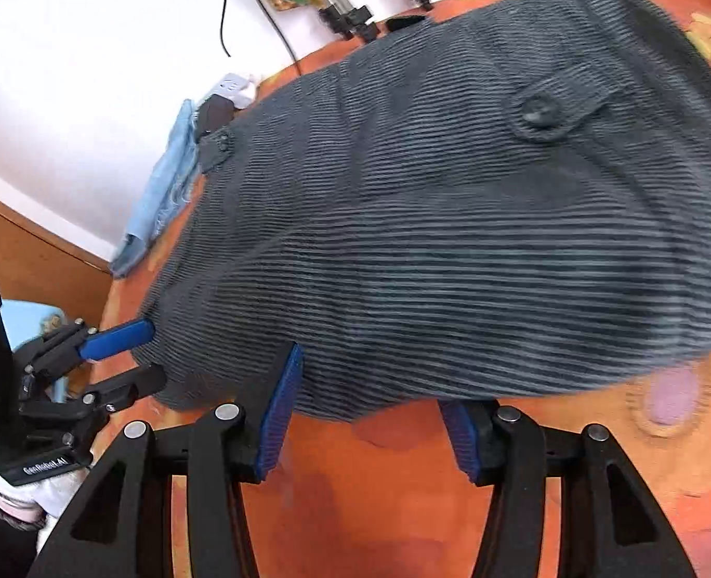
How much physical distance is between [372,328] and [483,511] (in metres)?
0.08

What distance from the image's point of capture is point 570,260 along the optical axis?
0.213ft

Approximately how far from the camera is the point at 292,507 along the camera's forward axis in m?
0.13

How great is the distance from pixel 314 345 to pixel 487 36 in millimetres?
171

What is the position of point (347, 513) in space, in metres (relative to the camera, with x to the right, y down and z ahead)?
(-0.004, 0.101, 0.118)

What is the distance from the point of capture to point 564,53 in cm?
10.0

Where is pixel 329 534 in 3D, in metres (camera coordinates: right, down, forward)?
(-0.013, 0.115, 0.118)

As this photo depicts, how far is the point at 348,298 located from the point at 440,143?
0.08m

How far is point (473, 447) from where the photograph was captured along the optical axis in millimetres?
65

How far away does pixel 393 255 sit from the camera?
0.312ft

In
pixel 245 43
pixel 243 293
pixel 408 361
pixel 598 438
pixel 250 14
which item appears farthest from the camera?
pixel 245 43

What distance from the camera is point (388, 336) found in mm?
94

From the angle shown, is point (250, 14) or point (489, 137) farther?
point (250, 14)

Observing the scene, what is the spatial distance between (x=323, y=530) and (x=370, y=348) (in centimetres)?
10.2

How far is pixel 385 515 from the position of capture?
110 mm

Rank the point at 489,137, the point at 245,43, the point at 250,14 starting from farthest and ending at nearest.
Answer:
1. the point at 245,43
2. the point at 250,14
3. the point at 489,137

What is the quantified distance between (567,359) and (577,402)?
0.136 ft

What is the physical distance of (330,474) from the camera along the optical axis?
0.13 m

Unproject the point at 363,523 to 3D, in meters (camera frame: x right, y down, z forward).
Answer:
(0.003, 0.103, 0.113)

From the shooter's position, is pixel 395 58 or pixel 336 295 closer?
pixel 336 295

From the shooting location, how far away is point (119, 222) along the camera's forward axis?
107.1cm

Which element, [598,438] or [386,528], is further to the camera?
[386,528]
